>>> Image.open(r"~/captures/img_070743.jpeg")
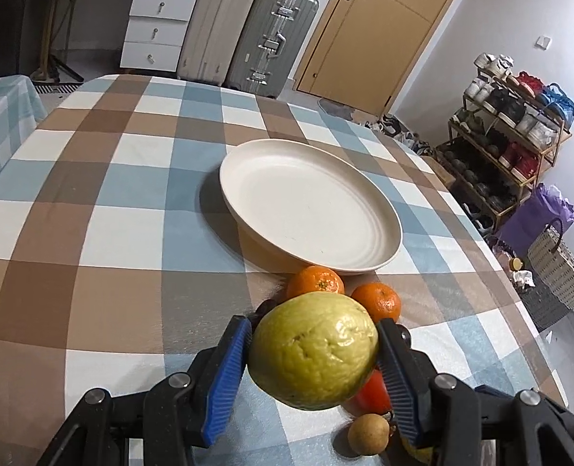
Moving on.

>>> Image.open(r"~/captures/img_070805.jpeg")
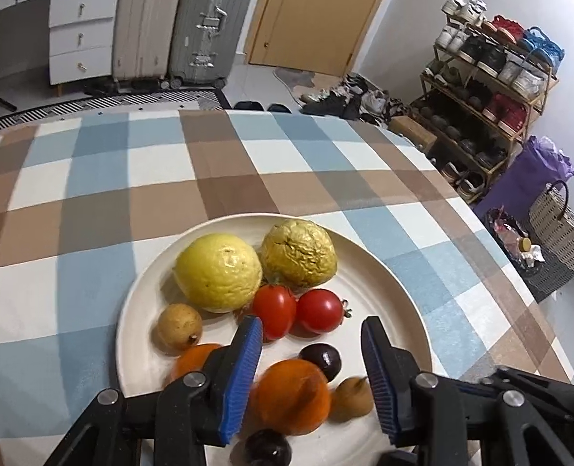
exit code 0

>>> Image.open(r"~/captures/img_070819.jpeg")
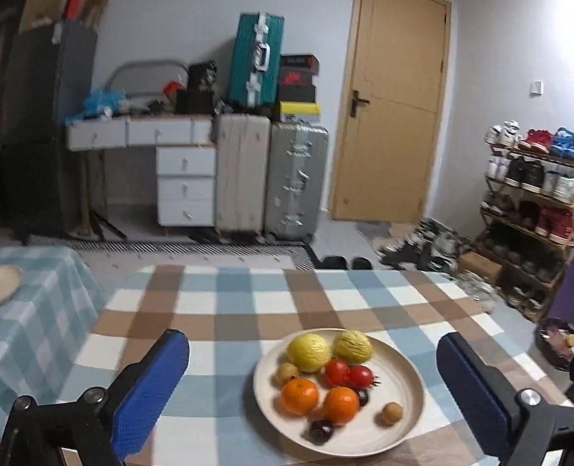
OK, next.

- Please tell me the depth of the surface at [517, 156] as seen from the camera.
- 52.5 inches
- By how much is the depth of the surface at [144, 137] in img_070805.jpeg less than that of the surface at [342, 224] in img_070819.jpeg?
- 83.1 inches
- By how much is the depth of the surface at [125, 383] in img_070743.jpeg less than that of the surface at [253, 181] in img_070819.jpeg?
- 63.0 inches
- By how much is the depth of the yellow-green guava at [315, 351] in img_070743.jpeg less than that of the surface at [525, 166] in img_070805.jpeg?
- 36.1 inches
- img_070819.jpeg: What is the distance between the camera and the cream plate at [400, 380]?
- 12.8 inches
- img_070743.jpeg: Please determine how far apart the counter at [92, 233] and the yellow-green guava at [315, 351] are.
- 8.0 inches
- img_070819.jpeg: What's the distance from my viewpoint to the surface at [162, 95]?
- 72.1 inches
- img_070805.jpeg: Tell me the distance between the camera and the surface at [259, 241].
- 8.7 inches
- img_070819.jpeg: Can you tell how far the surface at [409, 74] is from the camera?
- 83.6 inches
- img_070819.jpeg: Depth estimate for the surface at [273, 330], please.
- 16.8 inches
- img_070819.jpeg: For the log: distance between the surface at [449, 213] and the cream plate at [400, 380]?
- 94.6 inches
